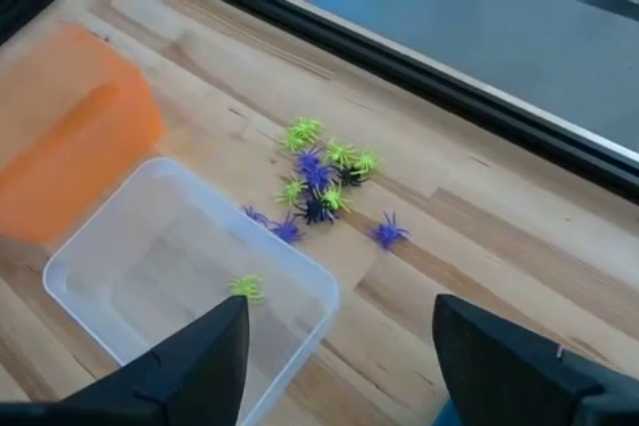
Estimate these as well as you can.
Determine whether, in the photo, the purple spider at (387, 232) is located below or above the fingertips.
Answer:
Above
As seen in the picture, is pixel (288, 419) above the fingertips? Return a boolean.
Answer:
False
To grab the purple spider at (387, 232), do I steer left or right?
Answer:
Right
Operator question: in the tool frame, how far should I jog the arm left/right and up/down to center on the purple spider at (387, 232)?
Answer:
Right 54mm / down 61mm
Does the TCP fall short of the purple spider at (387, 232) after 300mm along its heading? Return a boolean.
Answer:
False
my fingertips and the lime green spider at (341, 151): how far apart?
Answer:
288mm
